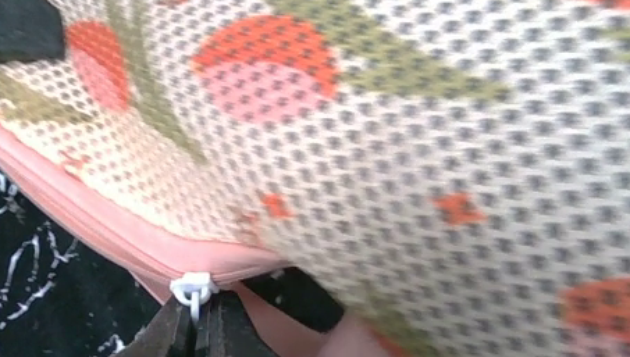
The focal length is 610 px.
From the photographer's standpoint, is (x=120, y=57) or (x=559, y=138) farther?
(x=120, y=57)

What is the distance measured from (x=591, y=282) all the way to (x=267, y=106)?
0.220 feet

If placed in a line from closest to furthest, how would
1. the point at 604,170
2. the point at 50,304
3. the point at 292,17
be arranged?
the point at 604,170 → the point at 292,17 → the point at 50,304

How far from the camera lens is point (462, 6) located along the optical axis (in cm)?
11.2

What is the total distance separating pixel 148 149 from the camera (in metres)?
0.14

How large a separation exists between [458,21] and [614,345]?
0.06 m

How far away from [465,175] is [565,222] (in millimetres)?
18

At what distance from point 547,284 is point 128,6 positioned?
108mm

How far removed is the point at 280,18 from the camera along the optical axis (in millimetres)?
128

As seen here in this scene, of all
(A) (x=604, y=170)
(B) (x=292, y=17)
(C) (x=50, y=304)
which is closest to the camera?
(A) (x=604, y=170)

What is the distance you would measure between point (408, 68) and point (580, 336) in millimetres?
56

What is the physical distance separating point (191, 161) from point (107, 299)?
7.5 centimetres

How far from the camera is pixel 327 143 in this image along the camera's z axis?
0.386 ft

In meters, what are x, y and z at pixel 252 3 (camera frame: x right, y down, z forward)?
(-0.014, -0.037, 0.131)

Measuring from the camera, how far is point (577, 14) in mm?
106

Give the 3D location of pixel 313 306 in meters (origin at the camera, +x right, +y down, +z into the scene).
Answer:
(-0.001, 0.032, 0.148)

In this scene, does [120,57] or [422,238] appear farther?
[120,57]

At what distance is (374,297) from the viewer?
4.68 inches

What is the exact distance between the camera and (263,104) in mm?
124

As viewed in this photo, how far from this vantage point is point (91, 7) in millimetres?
144

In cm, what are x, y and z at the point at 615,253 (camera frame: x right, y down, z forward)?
(4.9, 1.3, 10.7)

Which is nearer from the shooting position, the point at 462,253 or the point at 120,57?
the point at 462,253

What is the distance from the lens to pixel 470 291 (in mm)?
114
